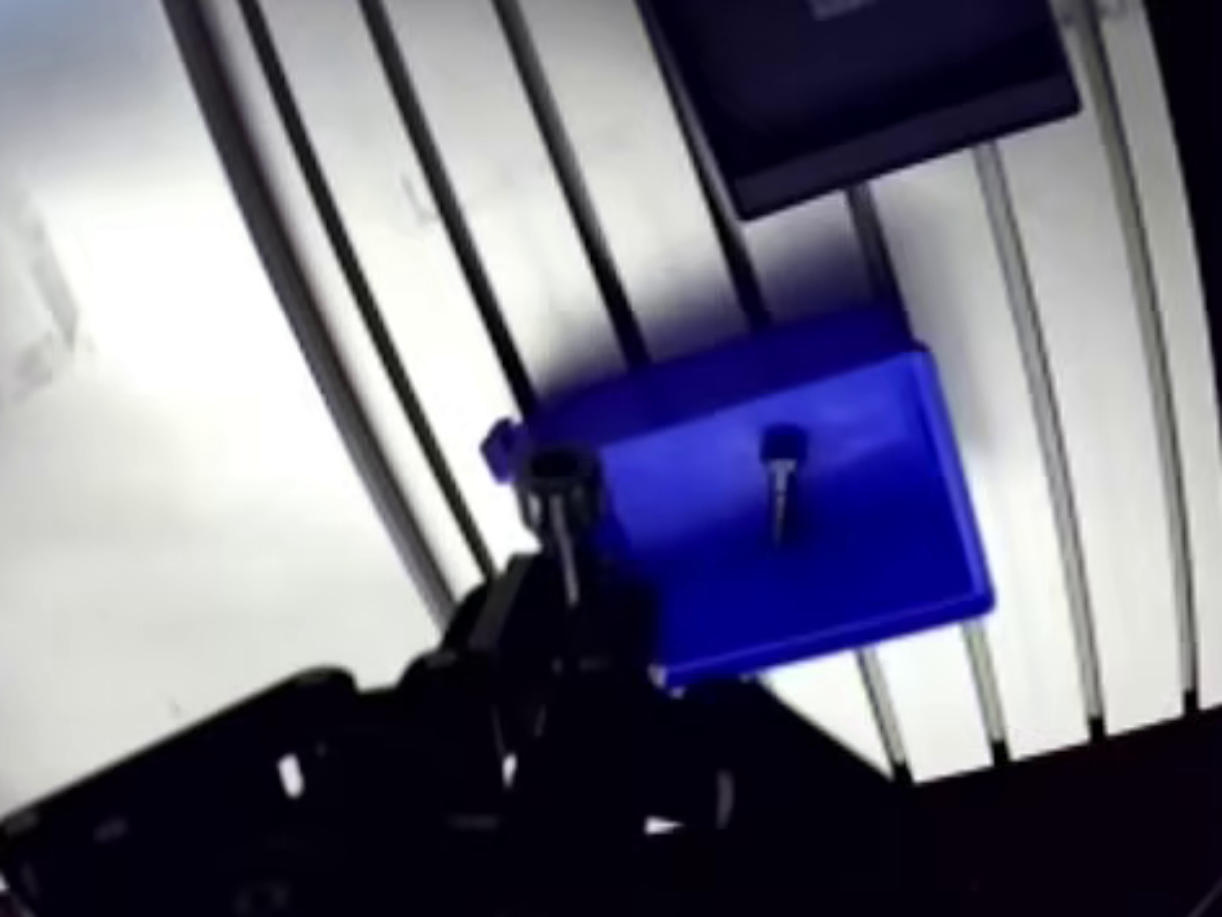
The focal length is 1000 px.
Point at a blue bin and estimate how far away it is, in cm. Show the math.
Pixel: (873, 573)
Edges: (695, 357), (779, 664)
Size in the image = √((779 − 695)² + (664 − 357)²) = 318 px
Real size ≈ 11.6 cm
Distance from the camera = focal length × real size / size in the image = 1000 × 11.6 / 318 = 36.5 cm
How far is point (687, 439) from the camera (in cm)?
39.7
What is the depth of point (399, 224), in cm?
36.4
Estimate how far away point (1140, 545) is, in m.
0.410
